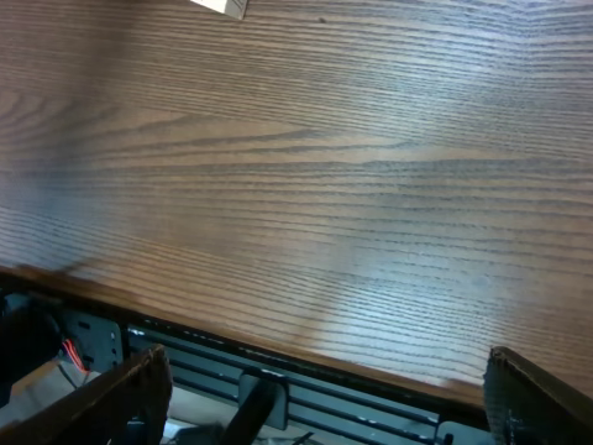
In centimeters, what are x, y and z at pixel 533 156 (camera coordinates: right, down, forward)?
(15.5, -4.3, 25.0)

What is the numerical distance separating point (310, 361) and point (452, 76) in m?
0.264

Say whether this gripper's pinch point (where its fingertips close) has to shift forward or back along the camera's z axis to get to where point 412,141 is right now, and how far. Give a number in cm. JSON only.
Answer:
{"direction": "forward", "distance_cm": 18.2}

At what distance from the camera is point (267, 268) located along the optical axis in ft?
1.157

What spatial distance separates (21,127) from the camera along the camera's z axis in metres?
0.410

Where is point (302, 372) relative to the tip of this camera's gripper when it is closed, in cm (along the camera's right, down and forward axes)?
(-0.1, 9.8, 25.9)

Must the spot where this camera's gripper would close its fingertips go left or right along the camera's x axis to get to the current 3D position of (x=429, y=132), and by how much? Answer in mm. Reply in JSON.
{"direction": "right", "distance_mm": 85}

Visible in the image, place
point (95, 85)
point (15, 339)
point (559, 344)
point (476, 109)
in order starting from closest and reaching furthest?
point (476, 109) < point (559, 344) < point (95, 85) < point (15, 339)

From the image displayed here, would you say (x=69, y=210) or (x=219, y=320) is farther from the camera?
(x=69, y=210)

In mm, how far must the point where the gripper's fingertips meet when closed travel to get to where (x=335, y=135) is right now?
225

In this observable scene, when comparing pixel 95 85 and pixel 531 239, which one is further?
pixel 95 85

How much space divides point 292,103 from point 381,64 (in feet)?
0.232

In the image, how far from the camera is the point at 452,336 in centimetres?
30.8

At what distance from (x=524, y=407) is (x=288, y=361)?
1.015ft

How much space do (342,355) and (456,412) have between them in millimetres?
101

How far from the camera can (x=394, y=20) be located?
25.9 centimetres

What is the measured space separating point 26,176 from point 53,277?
11.3 cm

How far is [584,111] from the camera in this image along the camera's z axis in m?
0.233

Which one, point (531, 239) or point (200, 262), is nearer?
point (531, 239)

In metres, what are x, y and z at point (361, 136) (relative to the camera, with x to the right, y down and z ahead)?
(0.048, -0.062, 0.289)

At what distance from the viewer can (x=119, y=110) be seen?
1.183 ft

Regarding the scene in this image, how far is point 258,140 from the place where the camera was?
1.049 feet

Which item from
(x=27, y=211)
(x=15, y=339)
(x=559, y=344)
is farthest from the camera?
(x=27, y=211)

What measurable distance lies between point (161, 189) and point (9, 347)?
0.204m

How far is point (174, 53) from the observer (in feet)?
1.065

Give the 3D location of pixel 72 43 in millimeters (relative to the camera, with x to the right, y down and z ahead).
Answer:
(-193, -155, 359)

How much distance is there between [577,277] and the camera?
26.1 centimetres
